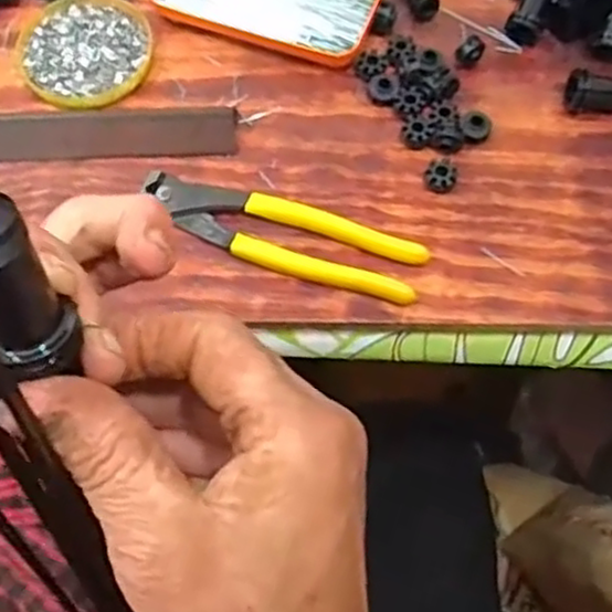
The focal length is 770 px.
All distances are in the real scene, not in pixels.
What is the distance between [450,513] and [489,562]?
4.6 cm

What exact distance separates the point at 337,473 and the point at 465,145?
1.024ft

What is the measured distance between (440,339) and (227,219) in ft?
0.47

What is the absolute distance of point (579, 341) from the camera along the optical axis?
1.467 ft

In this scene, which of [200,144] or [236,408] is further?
[200,144]

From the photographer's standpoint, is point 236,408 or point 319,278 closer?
point 236,408

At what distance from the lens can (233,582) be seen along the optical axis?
19.3 cm

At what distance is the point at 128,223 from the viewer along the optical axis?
24.3cm

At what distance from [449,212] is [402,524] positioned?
267mm

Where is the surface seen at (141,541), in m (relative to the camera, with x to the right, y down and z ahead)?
(-0.041, 0.059, 0.195)

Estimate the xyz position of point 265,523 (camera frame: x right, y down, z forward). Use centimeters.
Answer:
(-1.0, 5.5, 19.6)

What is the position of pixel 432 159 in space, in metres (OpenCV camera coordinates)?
(0.077, -0.089, 0.464)

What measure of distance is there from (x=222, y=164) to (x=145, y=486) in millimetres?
300

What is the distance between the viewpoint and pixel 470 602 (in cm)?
56.3

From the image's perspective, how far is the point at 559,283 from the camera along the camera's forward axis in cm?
43.3

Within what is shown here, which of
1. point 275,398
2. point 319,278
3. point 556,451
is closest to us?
point 275,398

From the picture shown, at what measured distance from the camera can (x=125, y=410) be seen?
200 mm

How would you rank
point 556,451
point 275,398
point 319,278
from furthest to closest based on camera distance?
point 556,451
point 319,278
point 275,398

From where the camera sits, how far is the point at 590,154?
0.47 m

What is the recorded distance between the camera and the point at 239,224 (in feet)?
1.47

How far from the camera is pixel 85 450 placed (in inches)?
7.84

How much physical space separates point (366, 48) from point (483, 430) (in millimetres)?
822

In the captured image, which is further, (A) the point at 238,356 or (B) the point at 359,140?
(B) the point at 359,140
